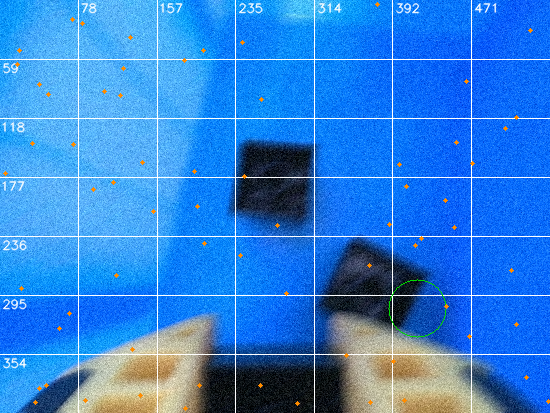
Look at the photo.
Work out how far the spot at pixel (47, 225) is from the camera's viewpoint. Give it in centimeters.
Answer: 9.3 centimeters
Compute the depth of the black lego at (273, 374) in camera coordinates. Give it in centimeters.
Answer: 7.3 centimeters
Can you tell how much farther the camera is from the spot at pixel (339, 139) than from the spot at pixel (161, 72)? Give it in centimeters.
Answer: 3.2 centimeters
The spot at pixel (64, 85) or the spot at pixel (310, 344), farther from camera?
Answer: the spot at pixel (310, 344)
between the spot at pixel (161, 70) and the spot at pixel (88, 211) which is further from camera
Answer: the spot at pixel (161, 70)
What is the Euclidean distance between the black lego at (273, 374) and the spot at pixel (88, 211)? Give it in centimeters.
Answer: 7.7 centimeters
